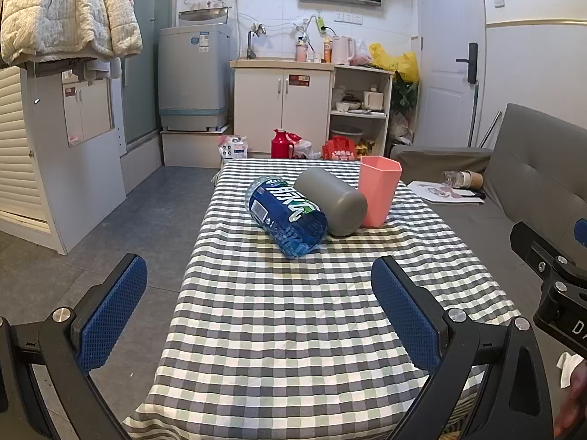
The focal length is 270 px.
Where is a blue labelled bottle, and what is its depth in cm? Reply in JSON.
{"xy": [284, 212], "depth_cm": 31.3}
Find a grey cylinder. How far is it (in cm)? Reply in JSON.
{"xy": [340, 203], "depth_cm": 34.5}
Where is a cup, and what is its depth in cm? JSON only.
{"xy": [380, 174], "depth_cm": 35.2}
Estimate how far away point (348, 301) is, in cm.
25.6
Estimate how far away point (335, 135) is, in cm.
203.5
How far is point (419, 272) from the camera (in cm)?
28.1
